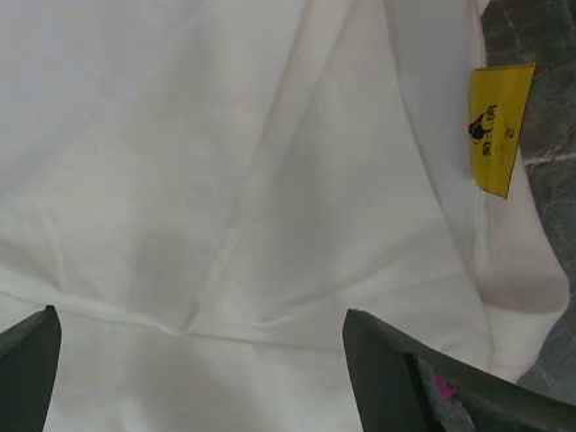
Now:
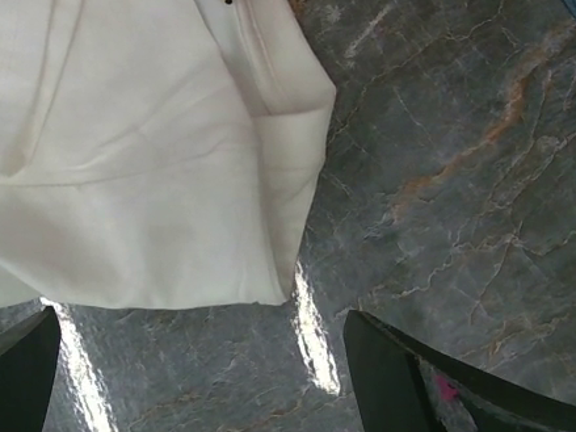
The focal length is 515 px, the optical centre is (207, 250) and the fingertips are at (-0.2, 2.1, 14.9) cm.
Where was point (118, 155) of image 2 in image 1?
[308, 320]
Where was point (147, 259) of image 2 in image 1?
out of view
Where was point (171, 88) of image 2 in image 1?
[382, 254]
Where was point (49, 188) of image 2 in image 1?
[221, 341]
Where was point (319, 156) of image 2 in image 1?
[532, 355]
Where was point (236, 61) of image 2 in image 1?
[462, 236]
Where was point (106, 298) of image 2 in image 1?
out of view
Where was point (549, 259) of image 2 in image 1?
out of view
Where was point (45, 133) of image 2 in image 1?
[225, 278]
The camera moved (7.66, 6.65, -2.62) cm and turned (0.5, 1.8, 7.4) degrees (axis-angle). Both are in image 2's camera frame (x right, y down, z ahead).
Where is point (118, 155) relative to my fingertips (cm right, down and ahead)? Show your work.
In image 1: (308, 320)
Lens distortion: small
Without the rotation = (308, 320) rotated by (-0.5, -1.8, -7.4) degrees = (300, 312)
Disparity in x = 300 - 118 = 182 px
Pixels from centre = 300 - 207 = 93 px
Depth = (focal length · move right - pixels from centre · move ahead) / disparity = (515 · 7.66 - 93 · (-2.62)) / 182 = (3944.9 - (-243.66)) / 182 = 4188.56 / 182 = 23.0 cm
Right of the camera = (x - centre x) · depth / focal length = (118 - 207) · 23.0 / 515 = -4.0 cm
Down from the camera = (y - centre y) · depth / focal length = (155 - 250) · 23.0 / 515 = -4.2 cm
Offset = (right, down, depth) - fingertips = (-4.0, -4.2, 23.0) - (-0.2, 2.1, 14.9) = (-3.8, -6.3, 8.1) cm
Would closing now pinch that exact spot? no
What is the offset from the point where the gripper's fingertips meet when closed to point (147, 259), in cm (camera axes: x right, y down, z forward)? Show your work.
In image 1: out of view, so can't triangulate
Depth by eye ≈ 21.8 cm
Right of the camera = (x - centre x) · depth / focal length = (147 - 207) · 21.8 / 515 = -2.5 cm
Down from the camera = (y - centre y) · depth / focal length = (259 - 250) · 21.8 / 515 = 0.4 cm
Offset = (right, down, depth) - fingertips = (-2.5, 0.4, 21.8) - (-0.2, 2.1, 14.9) = (-2.3, -1.7, 6.9) cm
Would closing now pinch that exact spot? no
